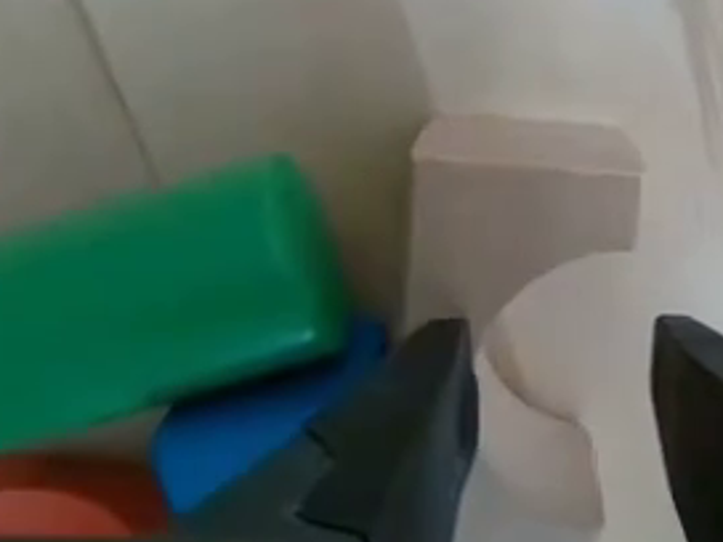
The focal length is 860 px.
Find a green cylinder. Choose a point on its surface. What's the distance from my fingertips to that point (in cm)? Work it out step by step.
Where the fingertips would meet: at (567, 360), depth ≈ 10.9 cm
Green cylinder: at (86, 317), depth ≈ 11.1 cm
Ahead = object depth − fingertip depth = 11.1 − 10.9 = 0.2 cm
Right of the fingertips ≈ -6.2 cm
Down from the fingertips ≈ -0.5 cm
Straight-line distance = √(ahead² + right² + down²) = √(0.2² + (-6.2)² + (-0.5)²) = 6.2 cm
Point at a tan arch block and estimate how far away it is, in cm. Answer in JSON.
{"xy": [524, 269], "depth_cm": 10.8}
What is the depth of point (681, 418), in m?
0.096
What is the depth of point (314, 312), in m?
0.113
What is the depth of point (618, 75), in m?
0.130
